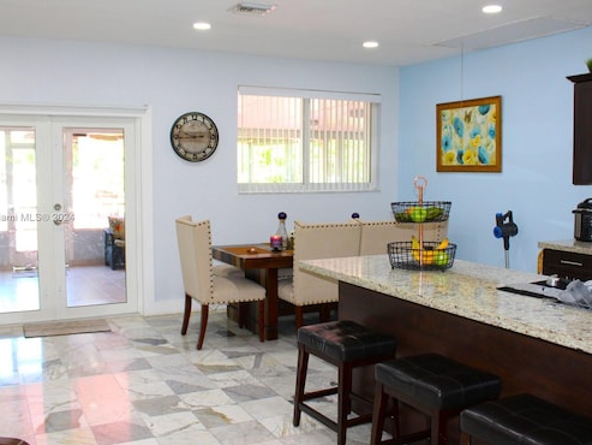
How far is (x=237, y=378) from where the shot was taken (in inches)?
178

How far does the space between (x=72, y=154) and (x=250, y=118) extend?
174cm

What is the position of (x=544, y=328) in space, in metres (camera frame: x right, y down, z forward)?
(0.85, 0.37, 2.28)

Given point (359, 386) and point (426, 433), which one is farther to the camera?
point (359, 386)

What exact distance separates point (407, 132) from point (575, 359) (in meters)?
5.12

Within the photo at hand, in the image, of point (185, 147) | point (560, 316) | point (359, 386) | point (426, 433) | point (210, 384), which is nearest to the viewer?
point (560, 316)

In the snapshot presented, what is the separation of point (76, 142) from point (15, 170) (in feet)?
1.92

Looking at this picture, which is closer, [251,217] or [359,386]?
[359,386]

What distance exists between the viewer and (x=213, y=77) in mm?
6455

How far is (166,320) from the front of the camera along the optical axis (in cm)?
617

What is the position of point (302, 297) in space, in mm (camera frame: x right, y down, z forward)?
(48, 599, 5317)

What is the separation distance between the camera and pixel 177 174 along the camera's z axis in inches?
251

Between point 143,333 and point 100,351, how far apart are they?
1.88 ft

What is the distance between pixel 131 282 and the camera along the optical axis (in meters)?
6.44

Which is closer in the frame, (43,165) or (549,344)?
(549,344)

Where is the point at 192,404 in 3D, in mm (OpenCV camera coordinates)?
(-623, 1098, 4036)

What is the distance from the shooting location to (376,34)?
5531 millimetres

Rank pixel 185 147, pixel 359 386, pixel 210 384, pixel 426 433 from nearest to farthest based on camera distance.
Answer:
pixel 426 433 < pixel 359 386 < pixel 210 384 < pixel 185 147

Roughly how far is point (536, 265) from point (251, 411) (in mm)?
3071

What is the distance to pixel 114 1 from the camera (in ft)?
14.8

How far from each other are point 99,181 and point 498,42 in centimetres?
383

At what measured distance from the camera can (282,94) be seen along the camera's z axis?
6.78 metres

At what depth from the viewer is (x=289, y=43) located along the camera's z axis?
595 centimetres
